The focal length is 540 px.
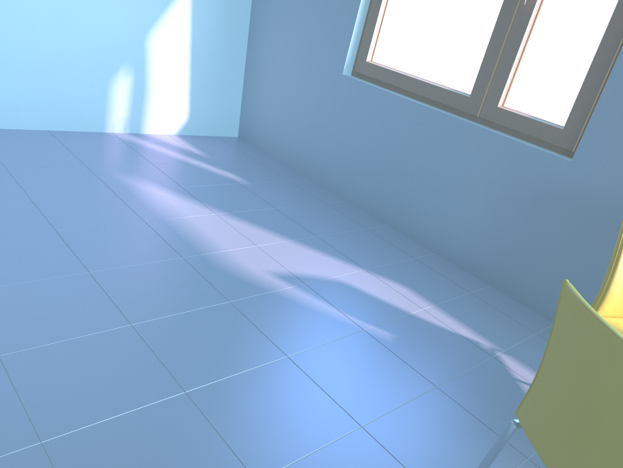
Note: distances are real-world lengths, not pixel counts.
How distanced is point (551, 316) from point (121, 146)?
2592 millimetres

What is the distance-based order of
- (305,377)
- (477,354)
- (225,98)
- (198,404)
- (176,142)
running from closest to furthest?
(198,404) < (305,377) < (477,354) < (176,142) < (225,98)

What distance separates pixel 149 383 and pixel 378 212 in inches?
76.8

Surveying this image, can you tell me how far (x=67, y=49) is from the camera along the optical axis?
3129 millimetres

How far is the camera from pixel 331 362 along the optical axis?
1843mm

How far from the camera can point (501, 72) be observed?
2620 millimetres

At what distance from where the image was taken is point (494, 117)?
2670mm

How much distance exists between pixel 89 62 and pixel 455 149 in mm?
2206

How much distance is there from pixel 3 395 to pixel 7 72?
7.43 feet

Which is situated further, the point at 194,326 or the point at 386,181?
the point at 386,181

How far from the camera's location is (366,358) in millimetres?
1913

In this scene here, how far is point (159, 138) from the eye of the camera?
143 inches

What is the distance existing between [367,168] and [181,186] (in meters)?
1.09

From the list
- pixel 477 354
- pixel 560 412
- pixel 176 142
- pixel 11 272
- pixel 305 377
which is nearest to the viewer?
pixel 560 412

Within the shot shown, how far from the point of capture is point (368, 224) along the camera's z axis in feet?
10.2

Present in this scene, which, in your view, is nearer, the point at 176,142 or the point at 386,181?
the point at 386,181

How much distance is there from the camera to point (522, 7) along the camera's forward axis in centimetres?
251

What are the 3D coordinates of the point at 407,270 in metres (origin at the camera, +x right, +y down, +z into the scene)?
(0.48, 0.18, 2.66)

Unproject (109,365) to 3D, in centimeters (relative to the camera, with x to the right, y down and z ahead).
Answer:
(-59, 38, 157)

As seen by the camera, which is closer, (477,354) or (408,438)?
(408,438)

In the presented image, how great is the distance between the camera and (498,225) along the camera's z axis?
266cm

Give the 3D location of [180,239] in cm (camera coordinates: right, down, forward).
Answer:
(-58, 2, 240)

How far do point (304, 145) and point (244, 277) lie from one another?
1.60 metres
